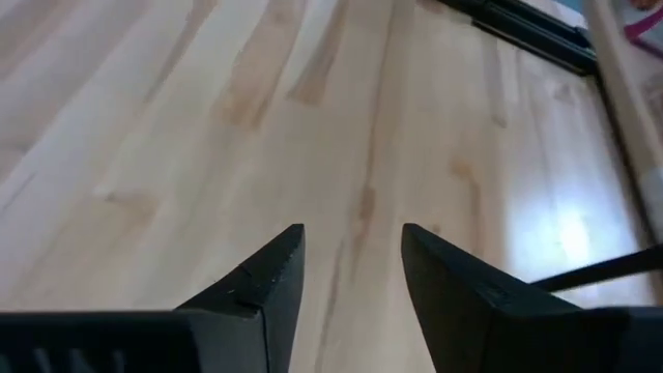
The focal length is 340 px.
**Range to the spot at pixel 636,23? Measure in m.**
Approximately 0.243 metres.

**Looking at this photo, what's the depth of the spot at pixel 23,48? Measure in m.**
About 0.251 metres from the camera.

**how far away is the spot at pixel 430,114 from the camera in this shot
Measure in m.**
It's roughly 0.364 metres from the lens.

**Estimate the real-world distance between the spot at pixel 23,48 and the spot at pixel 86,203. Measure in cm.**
It's about 14.0 centimetres.

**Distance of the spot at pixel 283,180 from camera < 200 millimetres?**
nope

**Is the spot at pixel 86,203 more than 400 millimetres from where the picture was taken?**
nope

